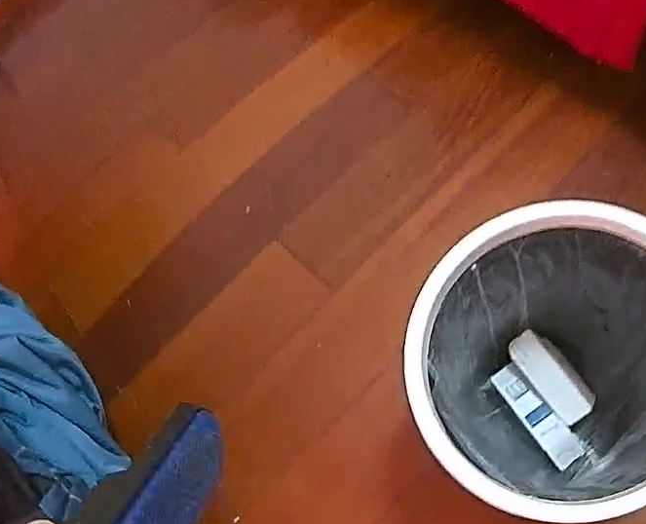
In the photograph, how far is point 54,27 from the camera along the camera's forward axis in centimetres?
122.9

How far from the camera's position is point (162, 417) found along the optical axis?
0.750 metres

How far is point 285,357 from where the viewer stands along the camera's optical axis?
744 millimetres

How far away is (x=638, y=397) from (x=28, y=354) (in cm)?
64.5

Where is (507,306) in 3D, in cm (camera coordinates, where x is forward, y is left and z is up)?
(54.5, -17.3, -4.3)

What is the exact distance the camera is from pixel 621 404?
0.544 meters

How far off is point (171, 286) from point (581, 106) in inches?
25.49

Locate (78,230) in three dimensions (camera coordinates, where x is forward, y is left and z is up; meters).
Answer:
(0.926, 0.407, 0.047)

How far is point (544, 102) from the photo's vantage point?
0.815 m

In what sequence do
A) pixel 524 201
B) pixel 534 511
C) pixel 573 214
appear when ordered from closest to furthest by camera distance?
pixel 534 511 → pixel 573 214 → pixel 524 201

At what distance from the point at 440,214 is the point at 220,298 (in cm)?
31.7

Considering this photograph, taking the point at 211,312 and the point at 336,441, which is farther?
the point at 211,312

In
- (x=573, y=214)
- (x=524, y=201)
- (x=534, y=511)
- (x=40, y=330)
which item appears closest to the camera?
(x=534, y=511)

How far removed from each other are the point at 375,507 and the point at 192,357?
0.306 m

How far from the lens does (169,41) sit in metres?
1.080

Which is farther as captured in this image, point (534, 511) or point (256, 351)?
point (256, 351)

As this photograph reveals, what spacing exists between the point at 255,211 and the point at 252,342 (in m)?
0.194

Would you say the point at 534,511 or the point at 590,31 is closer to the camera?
the point at 534,511

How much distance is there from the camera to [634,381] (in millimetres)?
516

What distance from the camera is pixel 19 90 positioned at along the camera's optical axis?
115.6 centimetres

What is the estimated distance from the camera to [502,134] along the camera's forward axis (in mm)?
807

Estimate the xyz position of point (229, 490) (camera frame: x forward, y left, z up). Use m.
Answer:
(0.688, 0.124, -0.275)

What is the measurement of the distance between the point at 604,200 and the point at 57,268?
832 millimetres
